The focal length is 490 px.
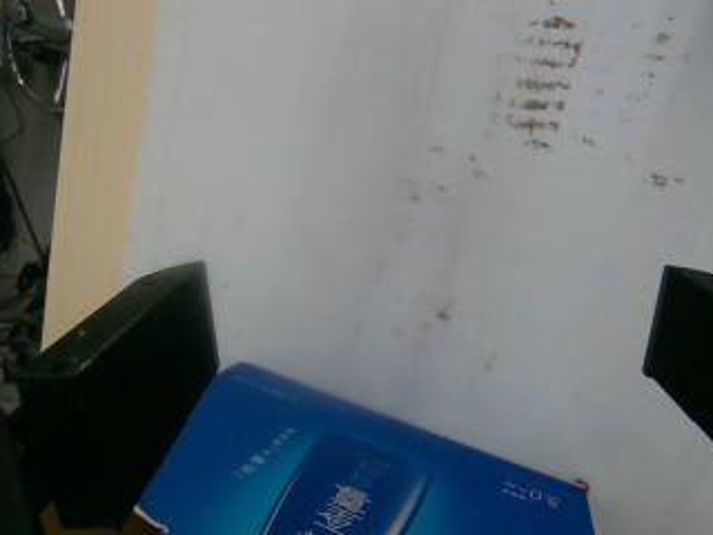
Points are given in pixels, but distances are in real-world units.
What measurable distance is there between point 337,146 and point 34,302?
1.297 metres

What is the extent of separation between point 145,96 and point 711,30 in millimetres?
355

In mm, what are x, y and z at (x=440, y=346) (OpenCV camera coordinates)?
(54, 50, 306)

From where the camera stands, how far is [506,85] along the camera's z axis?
0.900 feet

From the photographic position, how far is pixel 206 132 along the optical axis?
34.2 centimetres

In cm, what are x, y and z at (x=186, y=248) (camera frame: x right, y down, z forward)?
(-12.4, -1.4, 35.9)

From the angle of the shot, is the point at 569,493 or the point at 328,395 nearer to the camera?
the point at 569,493

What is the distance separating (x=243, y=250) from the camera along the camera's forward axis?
0.344 meters

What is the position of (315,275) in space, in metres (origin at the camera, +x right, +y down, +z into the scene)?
(-0.027, 0.005, 0.328)

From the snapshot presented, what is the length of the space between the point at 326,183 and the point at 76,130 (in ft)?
0.735

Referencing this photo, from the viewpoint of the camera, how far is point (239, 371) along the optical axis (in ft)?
1.117

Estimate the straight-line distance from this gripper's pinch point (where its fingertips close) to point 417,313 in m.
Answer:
0.198

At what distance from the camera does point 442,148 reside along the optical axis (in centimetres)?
29.1

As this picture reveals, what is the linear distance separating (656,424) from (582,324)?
7.2 centimetres

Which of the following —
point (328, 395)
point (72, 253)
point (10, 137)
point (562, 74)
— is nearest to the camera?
point (562, 74)

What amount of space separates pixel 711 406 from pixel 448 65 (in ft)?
0.821

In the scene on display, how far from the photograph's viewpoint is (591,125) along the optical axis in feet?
0.861

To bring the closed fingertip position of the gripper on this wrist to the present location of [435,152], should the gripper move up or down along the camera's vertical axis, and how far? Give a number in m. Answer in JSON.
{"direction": "up", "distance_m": 0.077}

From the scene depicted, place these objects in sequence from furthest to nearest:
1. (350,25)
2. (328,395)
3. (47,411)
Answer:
(328,395)
(350,25)
(47,411)

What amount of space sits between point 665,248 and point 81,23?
435 millimetres

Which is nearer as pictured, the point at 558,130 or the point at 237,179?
the point at 558,130

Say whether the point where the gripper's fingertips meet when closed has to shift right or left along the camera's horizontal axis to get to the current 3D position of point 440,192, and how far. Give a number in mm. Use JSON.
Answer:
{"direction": "right", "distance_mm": 36}

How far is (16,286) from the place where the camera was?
131.8cm

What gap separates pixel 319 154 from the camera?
317 millimetres

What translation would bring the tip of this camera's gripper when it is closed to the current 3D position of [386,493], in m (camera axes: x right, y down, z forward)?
(0.000, 0.106, 0.129)

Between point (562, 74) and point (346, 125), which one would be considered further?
point (346, 125)

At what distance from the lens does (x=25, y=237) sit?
1287 mm
